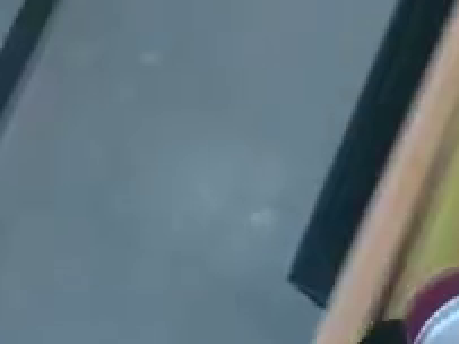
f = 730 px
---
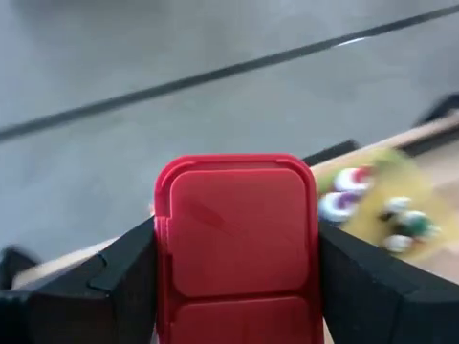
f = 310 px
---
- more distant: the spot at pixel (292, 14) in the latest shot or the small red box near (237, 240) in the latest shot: spot at pixel (292, 14) in the latest shot
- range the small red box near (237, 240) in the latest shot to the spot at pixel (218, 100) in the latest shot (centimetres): 163
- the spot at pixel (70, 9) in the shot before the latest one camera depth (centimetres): 157
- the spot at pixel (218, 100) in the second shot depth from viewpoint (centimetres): 167
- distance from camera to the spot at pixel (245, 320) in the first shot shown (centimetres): 122
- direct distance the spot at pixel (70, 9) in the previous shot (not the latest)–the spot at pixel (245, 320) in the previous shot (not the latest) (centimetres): 73
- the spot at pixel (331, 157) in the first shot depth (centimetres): 123
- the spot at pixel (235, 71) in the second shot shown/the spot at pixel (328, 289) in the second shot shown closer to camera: spot at pixel (328, 289) in the second shot shown
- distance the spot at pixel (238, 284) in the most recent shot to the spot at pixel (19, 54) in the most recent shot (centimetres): 223
